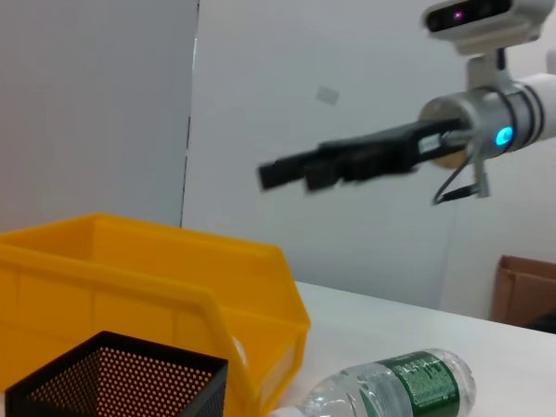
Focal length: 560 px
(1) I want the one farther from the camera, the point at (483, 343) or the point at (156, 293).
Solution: It would be the point at (483, 343).
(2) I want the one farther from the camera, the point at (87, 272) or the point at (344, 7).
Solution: It would be the point at (344, 7).
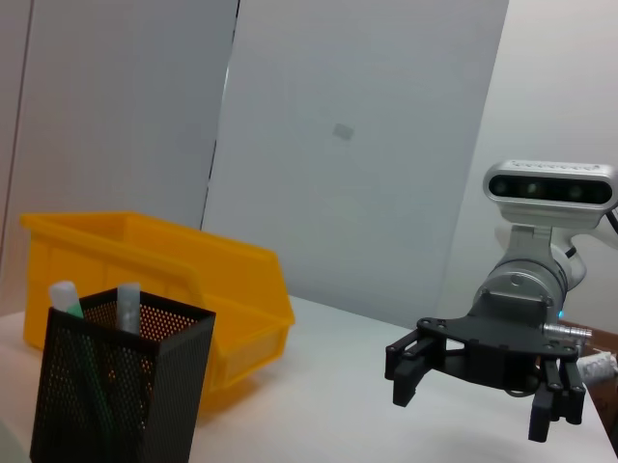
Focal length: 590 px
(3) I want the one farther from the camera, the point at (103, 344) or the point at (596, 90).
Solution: It would be the point at (596, 90).
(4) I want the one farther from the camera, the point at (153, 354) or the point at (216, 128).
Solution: It would be the point at (216, 128).
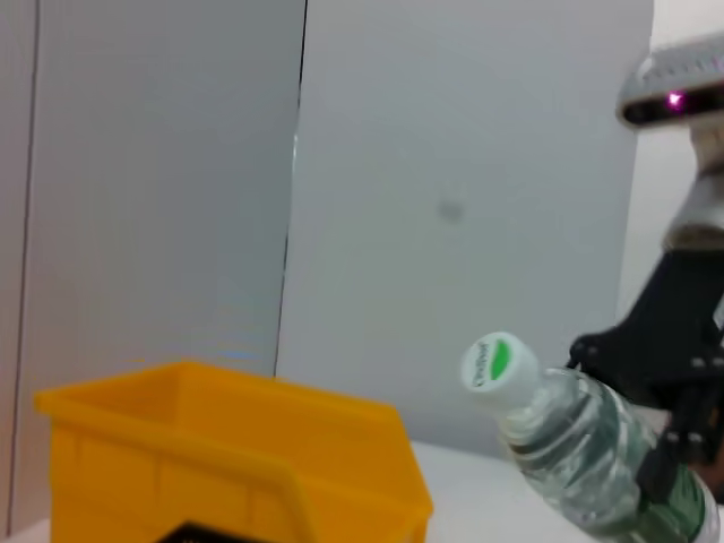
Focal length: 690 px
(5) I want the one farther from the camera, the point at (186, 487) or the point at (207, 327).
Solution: It would be the point at (207, 327).
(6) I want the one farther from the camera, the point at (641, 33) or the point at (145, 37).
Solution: It would be the point at (641, 33).
